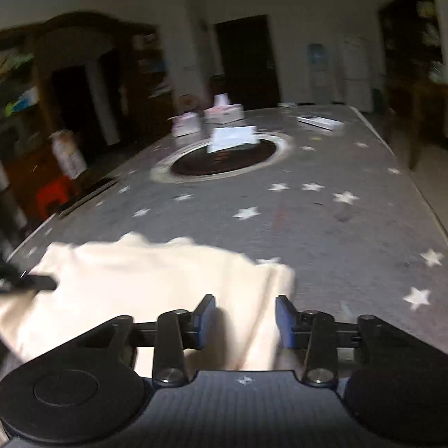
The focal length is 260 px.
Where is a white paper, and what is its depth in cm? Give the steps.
Location: (232, 136)
Opposite edges: (209, 141), (256, 132)
Span in pixels = sqrt((256 - 209)^2 + (141 - 132)^2) = 48 px
Physical span ≈ 12.3 cm
Distance = focal length * physical span / span in pixels = 260 * 12.3 / 48 = 66.6 cm
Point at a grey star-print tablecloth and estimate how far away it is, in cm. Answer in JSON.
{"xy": [331, 220], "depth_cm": 26.6}
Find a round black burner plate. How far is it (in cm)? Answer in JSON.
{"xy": [224, 157], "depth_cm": 52.2}
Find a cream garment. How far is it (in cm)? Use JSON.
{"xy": [148, 275], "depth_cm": 20.7}
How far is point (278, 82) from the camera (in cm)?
407.7
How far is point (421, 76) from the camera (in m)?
2.407
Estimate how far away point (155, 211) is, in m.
0.357
